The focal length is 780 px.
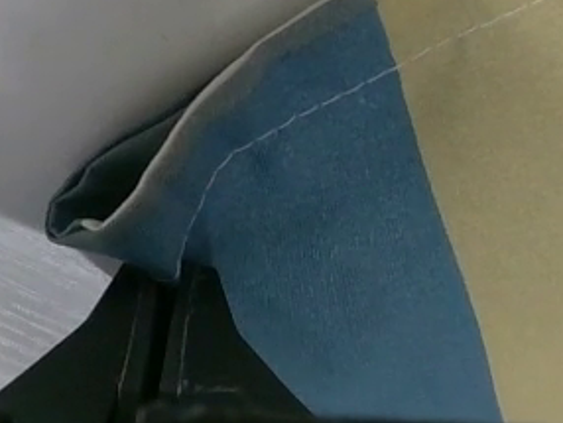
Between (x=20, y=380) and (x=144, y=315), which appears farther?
(x=144, y=315)

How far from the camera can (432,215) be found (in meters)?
0.153

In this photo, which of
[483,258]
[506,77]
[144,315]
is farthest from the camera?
[483,258]

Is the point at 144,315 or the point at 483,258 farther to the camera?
the point at 483,258

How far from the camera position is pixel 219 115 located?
123 mm

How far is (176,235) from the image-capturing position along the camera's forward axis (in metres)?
0.133

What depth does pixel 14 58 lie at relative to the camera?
0.359 feet

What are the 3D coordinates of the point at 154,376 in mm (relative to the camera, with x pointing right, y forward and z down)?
(-15, 90, 19)

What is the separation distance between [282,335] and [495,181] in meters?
0.051

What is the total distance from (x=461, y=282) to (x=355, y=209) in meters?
0.037

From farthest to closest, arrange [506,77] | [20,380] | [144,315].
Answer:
1. [506,77]
2. [144,315]
3. [20,380]

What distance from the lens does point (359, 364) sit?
0.175 meters

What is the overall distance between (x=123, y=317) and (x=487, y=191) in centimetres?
7.8

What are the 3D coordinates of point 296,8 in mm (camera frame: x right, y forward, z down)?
(2, 119, -31)

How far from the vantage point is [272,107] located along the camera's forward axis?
126 millimetres

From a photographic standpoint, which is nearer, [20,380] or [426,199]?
[20,380]

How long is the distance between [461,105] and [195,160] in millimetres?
48

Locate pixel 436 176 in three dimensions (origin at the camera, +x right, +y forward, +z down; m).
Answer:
(0.028, 0.147, -0.007)

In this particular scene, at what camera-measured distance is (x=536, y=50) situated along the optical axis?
0.135 m

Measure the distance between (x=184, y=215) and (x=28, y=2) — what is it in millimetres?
44

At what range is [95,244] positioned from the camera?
0.424 ft

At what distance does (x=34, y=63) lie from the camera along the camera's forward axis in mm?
111
